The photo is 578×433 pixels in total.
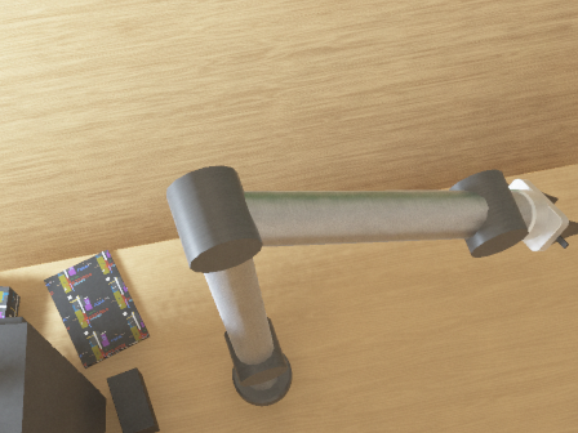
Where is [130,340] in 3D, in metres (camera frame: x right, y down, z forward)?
(-0.270, 0.214, 1.719)

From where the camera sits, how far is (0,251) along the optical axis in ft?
8.017

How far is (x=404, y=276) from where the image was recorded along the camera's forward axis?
1755mm

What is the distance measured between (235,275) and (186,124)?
0.969 meters

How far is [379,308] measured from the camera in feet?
5.692

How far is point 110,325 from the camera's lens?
173.0 cm

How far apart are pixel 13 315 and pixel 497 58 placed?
1053mm

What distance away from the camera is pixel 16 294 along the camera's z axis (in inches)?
68.60

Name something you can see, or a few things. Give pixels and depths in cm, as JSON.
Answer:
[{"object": "book", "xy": [96, 308], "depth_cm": 174.3}]

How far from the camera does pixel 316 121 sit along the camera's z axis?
2.115 m

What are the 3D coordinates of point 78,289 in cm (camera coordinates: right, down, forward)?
(-36.7, 12.7, 175.7)

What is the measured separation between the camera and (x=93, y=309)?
5.715ft

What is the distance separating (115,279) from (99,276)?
0.028 meters

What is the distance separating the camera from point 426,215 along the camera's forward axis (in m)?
1.128
